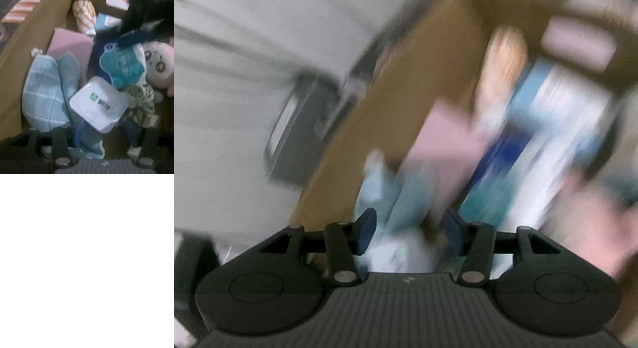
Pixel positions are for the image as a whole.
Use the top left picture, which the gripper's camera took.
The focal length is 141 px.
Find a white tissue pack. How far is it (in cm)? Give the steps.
Pixel: (99, 104)
Edges: (82, 87), (119, 119)
Size in pixels = sqrt((119 - 82)^2 + (119 - 87)^2) = 49 px
Actual size ≈ 6.3 cm
Distance from the camera = focal length * actual size / size in pixels = 141 * 6.3 / 49 = 18.1 cm
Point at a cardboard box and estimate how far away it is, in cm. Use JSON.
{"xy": [14, 64], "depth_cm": 14.2}
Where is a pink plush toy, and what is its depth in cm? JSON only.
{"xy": [162, 64], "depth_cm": 23.3}
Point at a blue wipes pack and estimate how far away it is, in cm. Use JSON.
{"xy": [120, 66], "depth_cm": 22.6}
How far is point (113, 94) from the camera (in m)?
0.19
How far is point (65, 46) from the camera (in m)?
0.24
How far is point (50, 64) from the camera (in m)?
0.18
